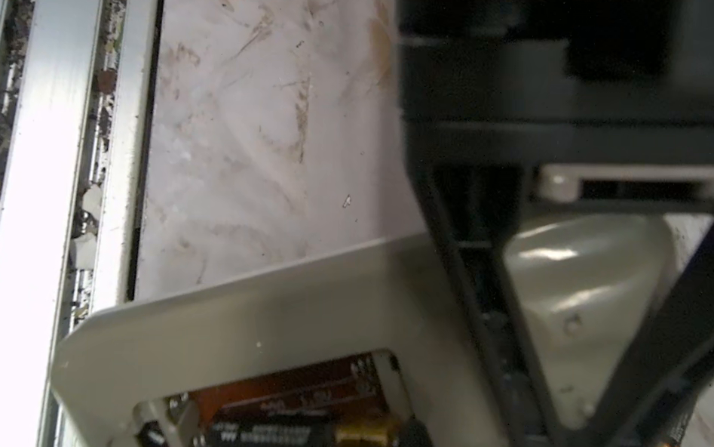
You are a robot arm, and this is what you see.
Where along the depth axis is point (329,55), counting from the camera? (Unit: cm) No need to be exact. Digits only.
23
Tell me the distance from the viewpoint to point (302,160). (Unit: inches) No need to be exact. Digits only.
8
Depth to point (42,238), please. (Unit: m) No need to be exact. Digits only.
0.18
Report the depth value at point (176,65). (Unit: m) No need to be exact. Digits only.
0.20
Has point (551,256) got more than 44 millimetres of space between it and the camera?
Yes.
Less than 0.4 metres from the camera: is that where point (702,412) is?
Yes.
